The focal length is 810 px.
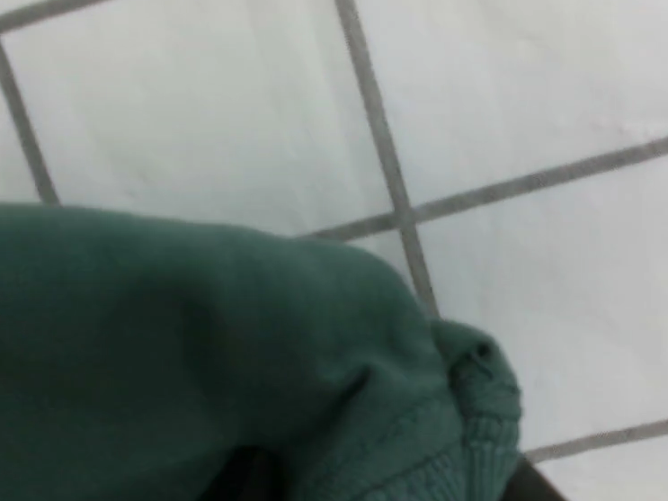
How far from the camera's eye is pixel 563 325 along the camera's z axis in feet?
0.38

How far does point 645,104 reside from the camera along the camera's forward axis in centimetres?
11.2

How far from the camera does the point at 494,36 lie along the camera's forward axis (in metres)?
0.11

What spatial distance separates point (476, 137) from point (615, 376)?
4.0 centimetres

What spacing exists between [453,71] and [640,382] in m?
0.05

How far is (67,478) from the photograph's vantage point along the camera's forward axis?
0.12 meters

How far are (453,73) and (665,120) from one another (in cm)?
2.9

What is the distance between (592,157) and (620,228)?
11mm

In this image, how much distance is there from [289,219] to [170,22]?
0.03 metres

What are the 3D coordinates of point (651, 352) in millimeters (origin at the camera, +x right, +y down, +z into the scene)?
(46, 15, 116)

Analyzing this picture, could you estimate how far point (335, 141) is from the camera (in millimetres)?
117

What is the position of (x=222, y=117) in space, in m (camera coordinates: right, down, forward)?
(-0.016, -0.019, 0.117)

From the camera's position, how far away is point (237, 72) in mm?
116

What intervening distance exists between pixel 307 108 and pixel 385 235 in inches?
0.83

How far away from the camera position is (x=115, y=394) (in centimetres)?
11.2

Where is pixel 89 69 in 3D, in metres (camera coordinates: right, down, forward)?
(-0.034, -0.025, 0.117)

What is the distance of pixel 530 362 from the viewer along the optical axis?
4.67 inches

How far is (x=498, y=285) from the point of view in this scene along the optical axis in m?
0.12
